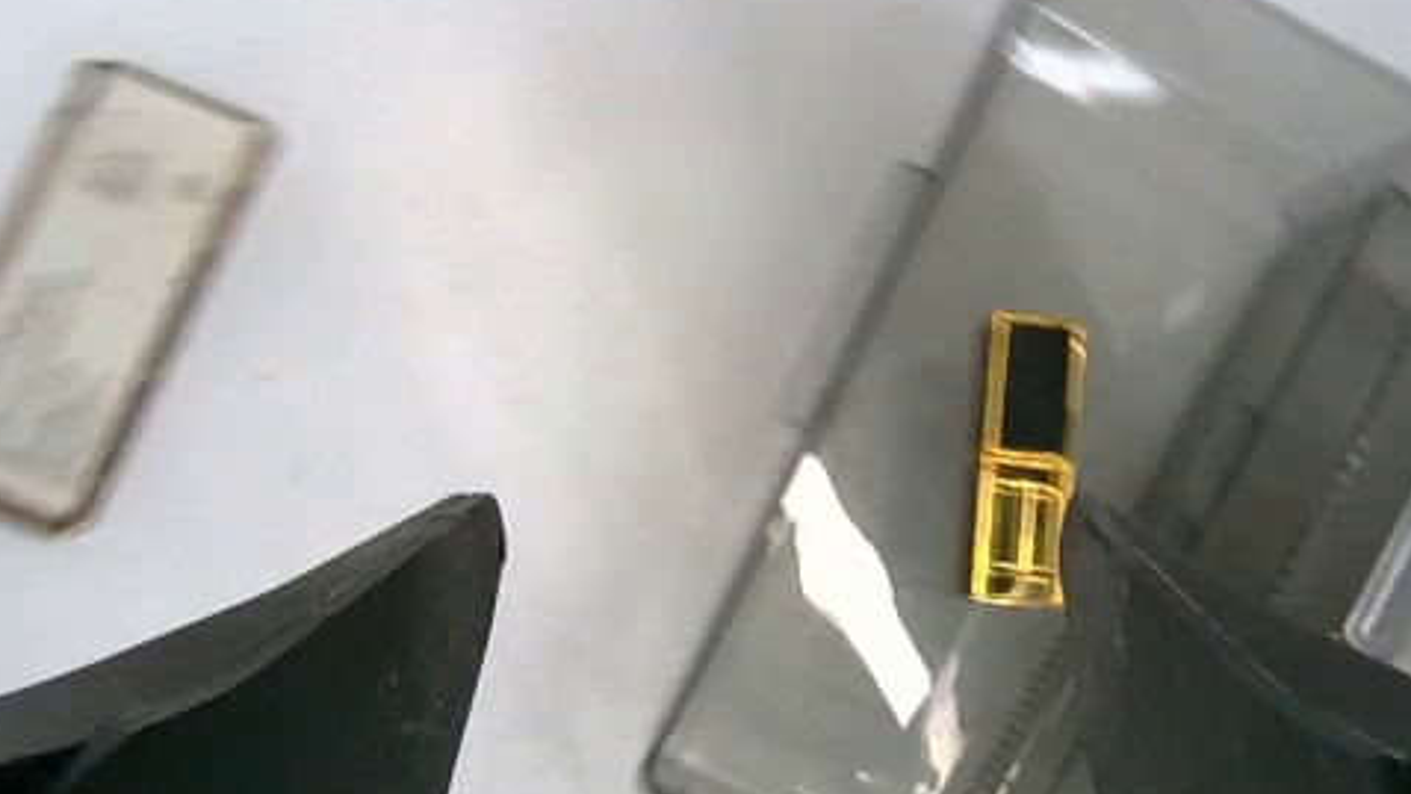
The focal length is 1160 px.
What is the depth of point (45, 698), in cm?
8.3
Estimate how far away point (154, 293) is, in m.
0.324
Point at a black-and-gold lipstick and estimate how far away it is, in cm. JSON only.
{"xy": [1025, 453], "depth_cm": 29.2}
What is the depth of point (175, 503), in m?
0.329
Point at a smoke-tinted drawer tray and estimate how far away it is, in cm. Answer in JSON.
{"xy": [1182, 237], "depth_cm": 39.0}
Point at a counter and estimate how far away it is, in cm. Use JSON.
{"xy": [535, 116], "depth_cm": 35.9}
